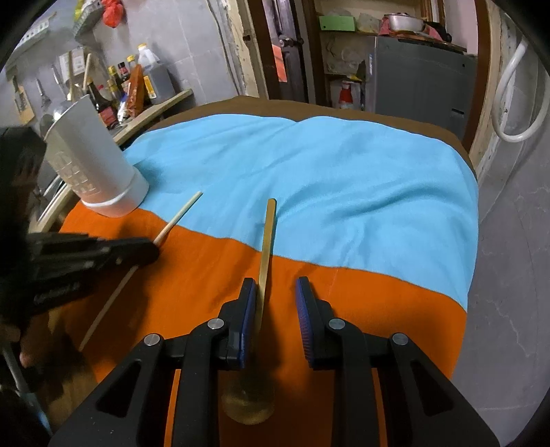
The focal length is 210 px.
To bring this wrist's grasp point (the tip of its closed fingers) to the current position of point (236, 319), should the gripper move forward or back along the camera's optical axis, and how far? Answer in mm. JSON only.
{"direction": "back", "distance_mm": 56}

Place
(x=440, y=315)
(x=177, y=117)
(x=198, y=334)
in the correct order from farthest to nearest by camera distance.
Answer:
(x=177, y=117), (x=440, y=315), (x=198, y=334)

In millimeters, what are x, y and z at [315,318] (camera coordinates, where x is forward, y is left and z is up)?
(78, -17, -35)

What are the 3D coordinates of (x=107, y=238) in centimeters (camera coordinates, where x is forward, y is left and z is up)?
(17.3, 17.4, -0.9)

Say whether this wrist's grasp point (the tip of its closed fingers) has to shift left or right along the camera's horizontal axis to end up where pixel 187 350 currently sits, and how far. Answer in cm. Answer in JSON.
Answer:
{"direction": "left", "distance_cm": 2.8}

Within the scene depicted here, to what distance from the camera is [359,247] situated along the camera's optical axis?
0.126 meters

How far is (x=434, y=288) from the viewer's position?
102 mm

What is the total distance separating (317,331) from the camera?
70mm

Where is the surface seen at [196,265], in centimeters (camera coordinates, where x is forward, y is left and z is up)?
(13.9, 5.3, -2.5)

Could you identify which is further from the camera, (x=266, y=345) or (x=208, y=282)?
(x=208, y=282)

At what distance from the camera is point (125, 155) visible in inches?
10.39

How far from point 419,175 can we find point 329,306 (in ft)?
0.417

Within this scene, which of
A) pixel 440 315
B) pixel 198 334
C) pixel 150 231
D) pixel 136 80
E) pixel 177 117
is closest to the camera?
pixel 198 334

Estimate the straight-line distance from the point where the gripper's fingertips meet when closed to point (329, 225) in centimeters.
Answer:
5.4

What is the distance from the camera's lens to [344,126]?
0.567 ft

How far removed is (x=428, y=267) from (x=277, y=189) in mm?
123

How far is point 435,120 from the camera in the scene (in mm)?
612

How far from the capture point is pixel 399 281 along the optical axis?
0.110 m

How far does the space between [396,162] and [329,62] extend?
1.725 m

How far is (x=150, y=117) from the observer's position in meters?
0.484

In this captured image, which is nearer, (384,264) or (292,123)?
(384,264)

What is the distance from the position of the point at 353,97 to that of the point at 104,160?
150.4cm

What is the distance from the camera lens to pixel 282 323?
0.109 metres

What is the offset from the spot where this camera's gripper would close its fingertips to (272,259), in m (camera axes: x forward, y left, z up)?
(0.006, 0.002, 0.018)

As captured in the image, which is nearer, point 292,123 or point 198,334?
point 198,334

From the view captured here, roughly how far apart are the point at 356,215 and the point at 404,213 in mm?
36

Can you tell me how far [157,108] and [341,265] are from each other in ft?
2.296
